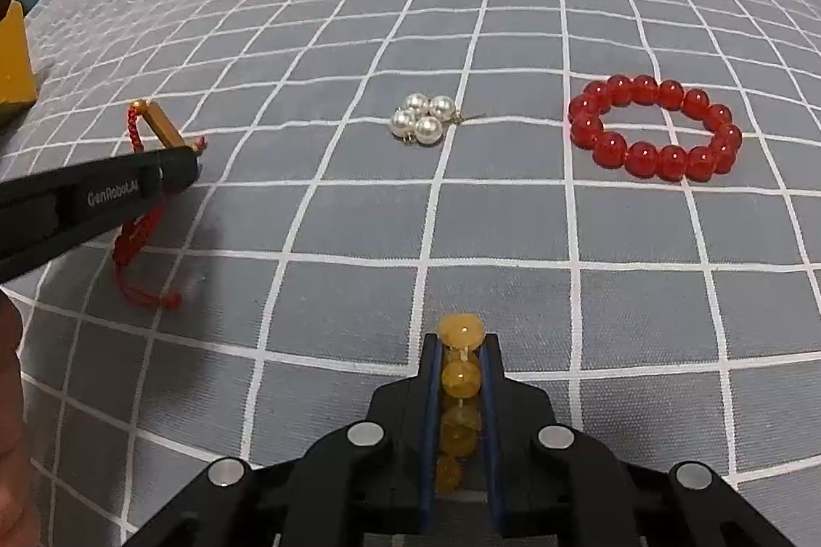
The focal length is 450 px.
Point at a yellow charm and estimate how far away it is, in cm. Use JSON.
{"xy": [462, 331], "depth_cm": 10.8}
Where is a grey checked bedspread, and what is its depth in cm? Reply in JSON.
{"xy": [814, 322], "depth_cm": 12.7}
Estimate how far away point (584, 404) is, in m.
0.12
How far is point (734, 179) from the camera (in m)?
0.17
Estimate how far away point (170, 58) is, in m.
0.26
